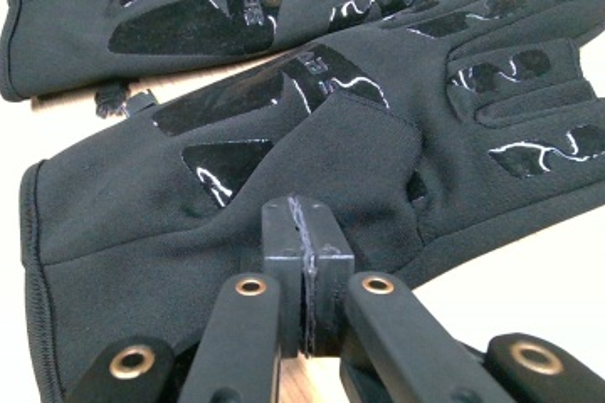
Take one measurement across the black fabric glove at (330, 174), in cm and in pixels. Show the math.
True size ≈ 21.1 cm
Opposite edges: (27, 277), (589, 87)
Apparent size = √((589 − 27)² + (277 − 87)²) = 593 px
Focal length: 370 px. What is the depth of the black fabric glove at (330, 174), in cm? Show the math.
Depth = focal length × true size ÷ apparent size = 370 × 21.1 ÷ 593 = 13.2 cm
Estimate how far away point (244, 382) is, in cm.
4.7
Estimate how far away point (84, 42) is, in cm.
17.0
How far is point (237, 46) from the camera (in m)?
0.17
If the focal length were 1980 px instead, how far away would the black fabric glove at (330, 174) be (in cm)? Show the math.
Depth = focal length × true size ÷ apparent size = 1980 × 21.1 ÷ 593 = 70.5 cm
